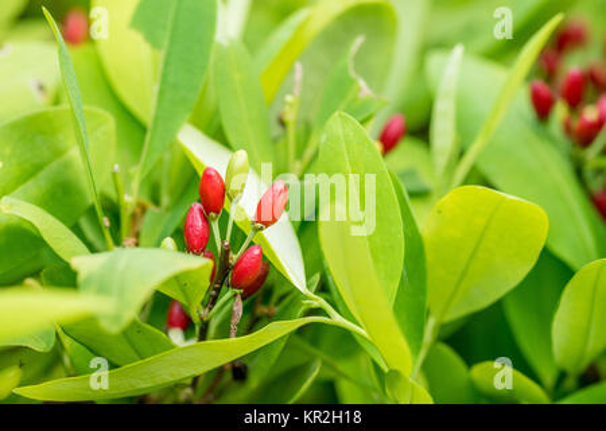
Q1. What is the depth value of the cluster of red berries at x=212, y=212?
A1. 18.1 centimeters, roughly.

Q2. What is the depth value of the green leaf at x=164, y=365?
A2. 17.4 centimeters, roughly.

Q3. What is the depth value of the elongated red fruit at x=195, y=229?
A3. 18.1 centimeters, roughly.

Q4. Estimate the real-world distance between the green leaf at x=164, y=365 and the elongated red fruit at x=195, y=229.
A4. Somewhere around 2.6 centimeters.

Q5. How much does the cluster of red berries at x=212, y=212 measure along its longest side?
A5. 3.5 centimeters end to end.

